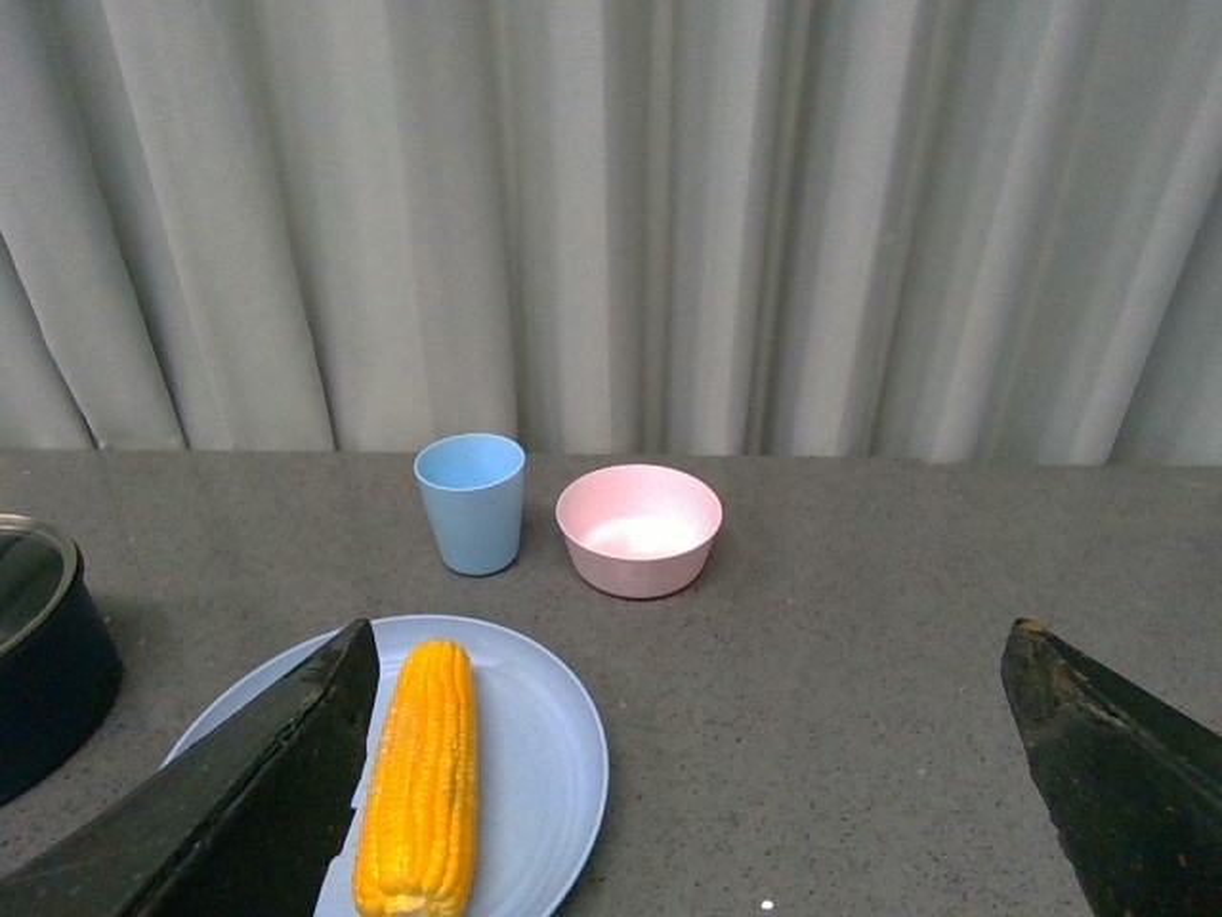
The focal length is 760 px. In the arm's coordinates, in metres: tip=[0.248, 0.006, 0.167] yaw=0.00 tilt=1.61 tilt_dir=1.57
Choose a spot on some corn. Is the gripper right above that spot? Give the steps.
Corn: at (424, 774)
Spot straight below the gripper: below the image
Offset right in the image ≈ -0.099 m
Offset up in the image ≈ 0.166 m
Image right, in the arm's axes = (cos(yaw), sin(yaw)) = (cos(0.00), sin(0.00)) = (1.000, 0.000)
Image up, in the arm's axes = (-sin(yaw), cos(yaw)) = (0.000, 1.000)
Move = offset right * image right + offset up * image up = -0.099 * (1.000, 0.000) + 0.166 * (0.000, 1.000) = (-0.099, 0.166) m
Target = tip + move = (0.248, 0.006) + (-0.099, 0.166) = (0.149, 0.172) m
Length of the move = sqrt((-0.099)^2 + 0.166^2) = 0.193 m
Lined up (within 0.02 m)? 0.193 >= 0.02, so no
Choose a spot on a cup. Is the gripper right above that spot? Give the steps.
Cup: at (472, 501)
Spot straight below the gripper: below the image
Offset right in the image ≈ -0.106 m
Offset up in the image ≈ 0.363 m
Image right, in the arm's axes = (cos(yaw), sin(yaw)) = (cos(0.00), sin(0.00)) = (1.000, 0.000)
Image up, in the arm's axes = (-sin(yaw), cos(yaw)) = (0.000, 1.000)
Move = offset right * image right + offset up * image up = -0.106 * (1.000, 0.000) + 0.363 * (0.000, 1.000) = (-0.106, 0.363) m
Target = tip + move = (0.248, 0.006) + (-0.106, 0.363) = (0.142, 0.369) m
Length of the move = sqrt((-0.106)^2 + 0.363^2) = 0.378 m
Lined up (within 0.02 m)? 0.378 >= 0.02, so no
